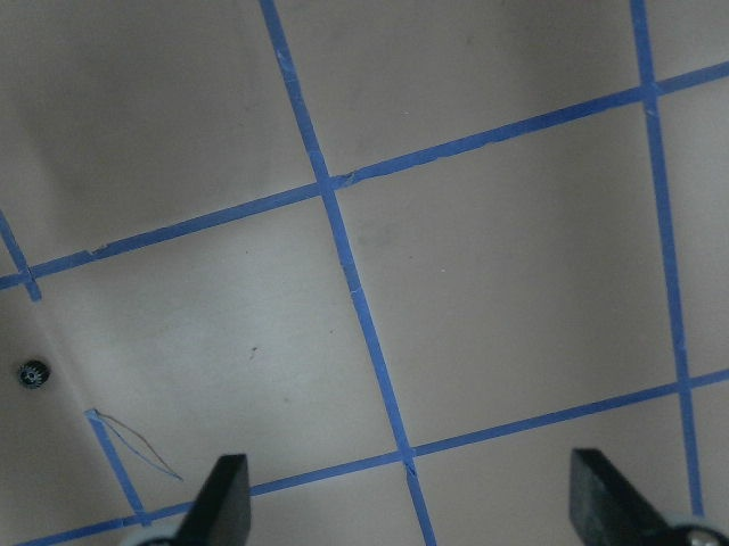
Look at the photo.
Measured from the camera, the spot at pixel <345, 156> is 38.6 centimetres away.
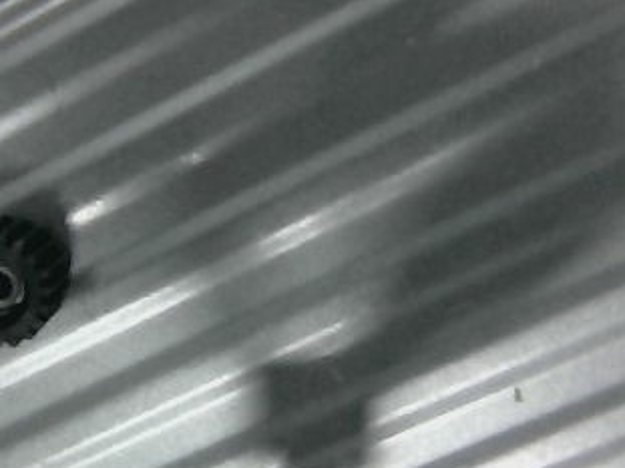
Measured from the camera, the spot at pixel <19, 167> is 19.2 centimetres away.
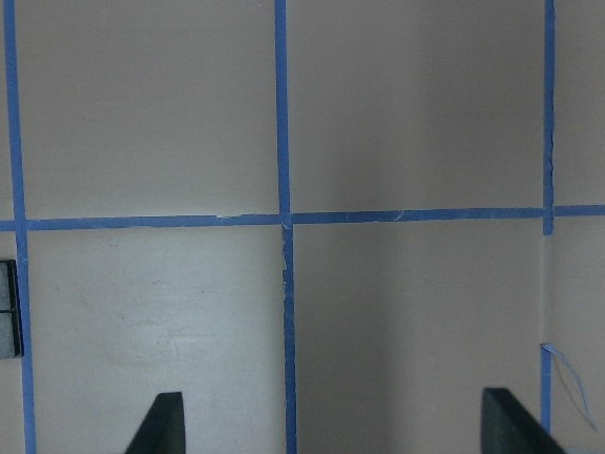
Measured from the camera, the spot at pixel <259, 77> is 43.5 centimetres away.
